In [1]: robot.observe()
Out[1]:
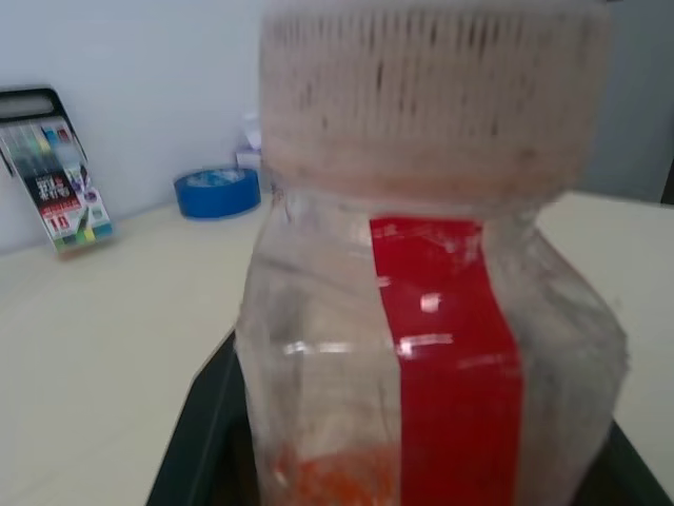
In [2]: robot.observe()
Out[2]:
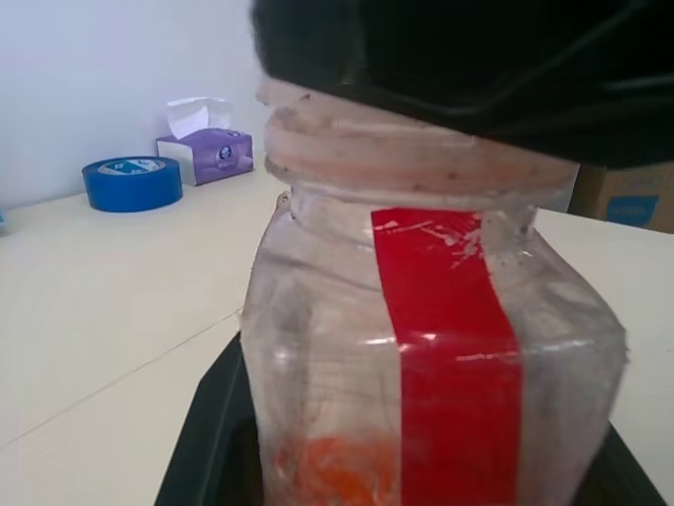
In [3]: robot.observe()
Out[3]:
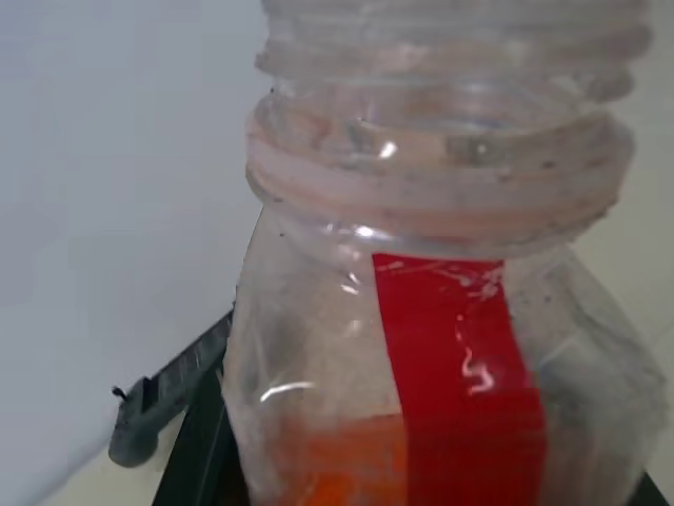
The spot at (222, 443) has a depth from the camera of 2.5 inches.
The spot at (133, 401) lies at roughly 17.3 inches from the camera.
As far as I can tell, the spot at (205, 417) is 2.6 inches from the camera.
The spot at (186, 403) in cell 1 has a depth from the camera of 2.8 inches.
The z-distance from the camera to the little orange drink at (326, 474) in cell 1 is 2.7 inches.
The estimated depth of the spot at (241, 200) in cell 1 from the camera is 22.8 inches.
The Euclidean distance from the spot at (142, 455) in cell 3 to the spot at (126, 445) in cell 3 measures 0.8 inches.
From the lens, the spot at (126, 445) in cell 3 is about 15.4 inches away.
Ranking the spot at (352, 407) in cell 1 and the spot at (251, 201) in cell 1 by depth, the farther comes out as the spot at (251, 201) in cell 1.
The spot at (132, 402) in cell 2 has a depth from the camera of 9.5 inches.
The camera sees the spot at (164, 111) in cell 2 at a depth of 25.0 inches.
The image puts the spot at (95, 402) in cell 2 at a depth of 9.5 inches.
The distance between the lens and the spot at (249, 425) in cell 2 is 2.4 inches.
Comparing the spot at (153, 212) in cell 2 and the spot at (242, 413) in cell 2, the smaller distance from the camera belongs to the spot at (242, 413) in cell 2.
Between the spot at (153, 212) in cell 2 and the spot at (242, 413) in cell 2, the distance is 20.2 inches.
